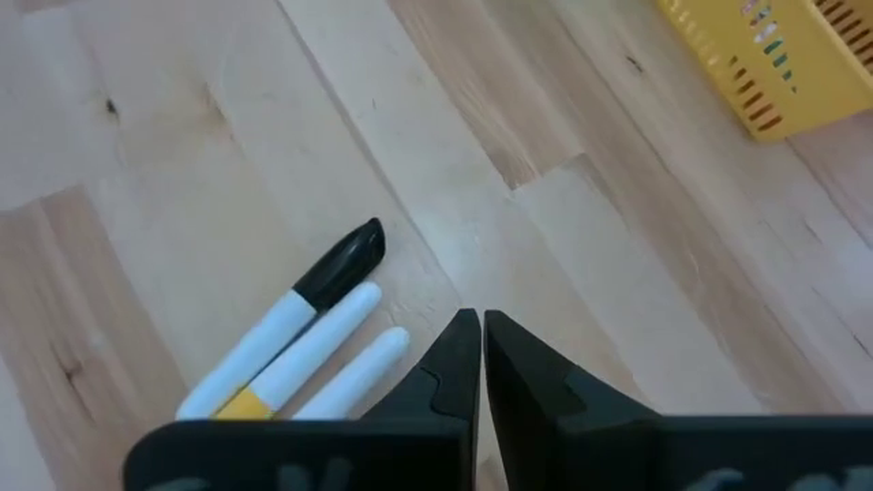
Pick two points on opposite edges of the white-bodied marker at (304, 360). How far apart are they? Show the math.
Actual size ≈ 1.1 cm
Edge pixels: (291, 346), (314, 371)
Size in the image = √((314 − 291)² + (371 − 346)²) = 34 px
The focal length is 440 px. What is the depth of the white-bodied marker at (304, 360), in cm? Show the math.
Depth = focal length × actual size / size in the image = 440 × 1.1 / 34 = 14.2 cm
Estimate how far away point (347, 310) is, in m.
0.148
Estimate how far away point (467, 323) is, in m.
0.097
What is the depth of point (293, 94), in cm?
17.8
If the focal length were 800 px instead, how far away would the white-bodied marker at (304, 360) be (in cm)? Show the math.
Depth = focal length × actual size / size in the image = 800 × 1.1 / 34 = 25.9 cm
